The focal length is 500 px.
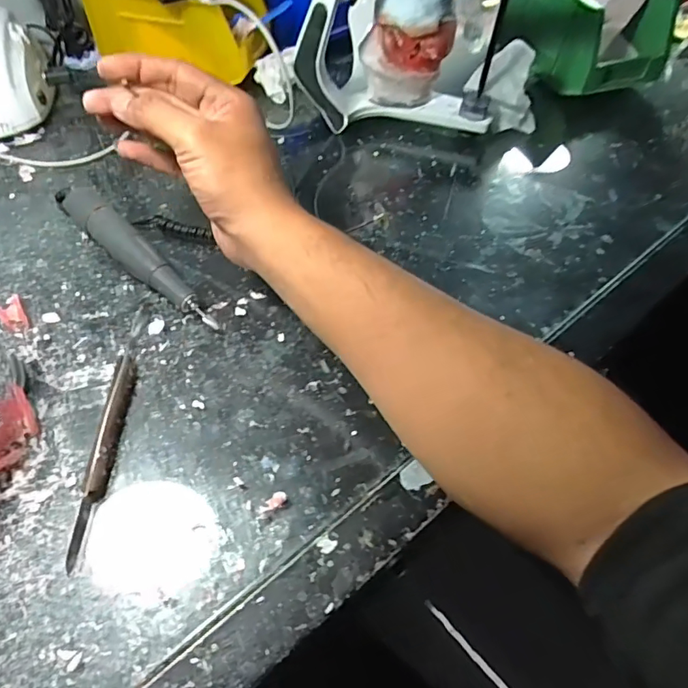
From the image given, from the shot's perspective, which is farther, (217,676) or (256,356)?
(256,356)

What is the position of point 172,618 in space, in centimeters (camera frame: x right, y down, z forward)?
(-8.4, 13.4, 23.7)

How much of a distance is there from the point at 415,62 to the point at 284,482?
1.301 ft

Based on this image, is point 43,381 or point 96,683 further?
point 43,381

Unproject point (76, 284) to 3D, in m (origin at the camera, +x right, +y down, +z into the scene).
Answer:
(-0.202, -0.045, 0.365)

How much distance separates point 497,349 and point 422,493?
93mm

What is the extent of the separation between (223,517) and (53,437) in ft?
0.383

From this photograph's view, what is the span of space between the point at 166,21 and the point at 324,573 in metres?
0.528

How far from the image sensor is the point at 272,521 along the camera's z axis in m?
0.269

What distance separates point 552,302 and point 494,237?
7.7 centimetres

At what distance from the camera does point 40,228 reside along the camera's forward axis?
40.2cm

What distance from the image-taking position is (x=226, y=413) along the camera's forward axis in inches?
12.07

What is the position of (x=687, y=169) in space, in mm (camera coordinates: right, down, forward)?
(327, -167, 502)

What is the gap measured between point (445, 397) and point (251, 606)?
0.142 meters

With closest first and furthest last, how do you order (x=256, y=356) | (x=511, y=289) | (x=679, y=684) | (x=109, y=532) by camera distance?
(x=679, y=684), (x=109, y=532), (x=256, y=356), (x=511, y=289)

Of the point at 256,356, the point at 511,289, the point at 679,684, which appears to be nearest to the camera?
the point at 679,684

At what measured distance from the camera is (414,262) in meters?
0.400

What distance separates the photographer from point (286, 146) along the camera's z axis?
1.612ft

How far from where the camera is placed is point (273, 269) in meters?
0.291

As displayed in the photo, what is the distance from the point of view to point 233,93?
11.92 inches

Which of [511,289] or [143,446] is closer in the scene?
[143,446]

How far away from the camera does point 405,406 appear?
0.266 m

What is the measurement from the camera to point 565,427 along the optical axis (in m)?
0.234
